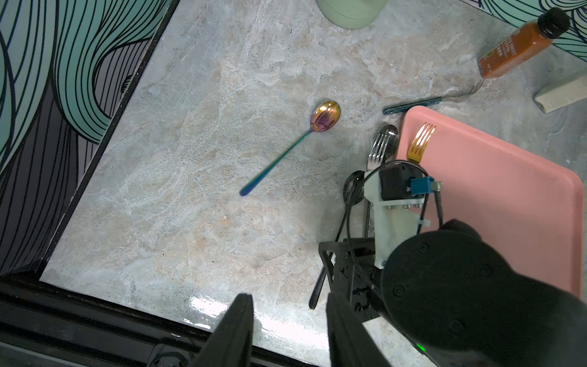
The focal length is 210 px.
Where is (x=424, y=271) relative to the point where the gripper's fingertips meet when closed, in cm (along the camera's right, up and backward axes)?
(7.7, 0.4, -2.2)

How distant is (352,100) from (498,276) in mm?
318

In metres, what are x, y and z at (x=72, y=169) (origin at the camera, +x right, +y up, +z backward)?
(-0.308, 0.021, -0.289)

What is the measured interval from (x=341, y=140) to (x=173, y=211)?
0.929 ft

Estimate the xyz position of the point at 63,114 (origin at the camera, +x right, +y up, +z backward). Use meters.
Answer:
(-0.303, 0.088, -0.273)

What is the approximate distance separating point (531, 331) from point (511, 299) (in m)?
0.012

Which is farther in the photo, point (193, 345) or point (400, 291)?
point (193, 345)

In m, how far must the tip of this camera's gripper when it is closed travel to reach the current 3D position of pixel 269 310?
0.232

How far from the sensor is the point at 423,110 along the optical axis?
0.371 metres

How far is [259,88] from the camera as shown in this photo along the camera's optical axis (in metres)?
0.346

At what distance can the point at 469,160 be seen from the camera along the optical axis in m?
0.372

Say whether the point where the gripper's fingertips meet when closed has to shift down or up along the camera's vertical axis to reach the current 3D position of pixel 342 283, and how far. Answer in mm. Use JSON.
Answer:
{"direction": "down", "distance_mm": 45}

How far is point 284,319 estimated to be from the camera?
0.964 feet

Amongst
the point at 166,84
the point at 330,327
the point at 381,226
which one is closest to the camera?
the point at 330,327

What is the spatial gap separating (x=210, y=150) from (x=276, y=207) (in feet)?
0.432

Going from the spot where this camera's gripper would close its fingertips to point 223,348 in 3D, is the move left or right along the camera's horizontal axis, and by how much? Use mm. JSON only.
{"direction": "left", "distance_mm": 21}

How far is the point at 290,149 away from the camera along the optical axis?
1.097ft

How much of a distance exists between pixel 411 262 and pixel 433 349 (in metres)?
0.039

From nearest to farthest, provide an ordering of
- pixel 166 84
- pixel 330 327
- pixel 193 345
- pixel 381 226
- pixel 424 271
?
1. pixel 330 327
2. pixel 424 271
3. pixel 381 226
4. pixel 193 345
5. pixel 166 84

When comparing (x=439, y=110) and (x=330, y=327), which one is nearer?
(x=330, y=327)

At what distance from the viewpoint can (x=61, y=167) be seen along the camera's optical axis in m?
0.277

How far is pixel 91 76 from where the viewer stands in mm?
292

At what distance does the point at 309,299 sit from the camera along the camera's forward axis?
0.990ft

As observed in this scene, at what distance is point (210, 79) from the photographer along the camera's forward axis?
13.39 inches

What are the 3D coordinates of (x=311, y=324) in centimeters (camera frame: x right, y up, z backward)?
(2.9, -19.0, -29.6)

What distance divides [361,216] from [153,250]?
1.028ft

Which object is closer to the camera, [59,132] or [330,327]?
[330,327]
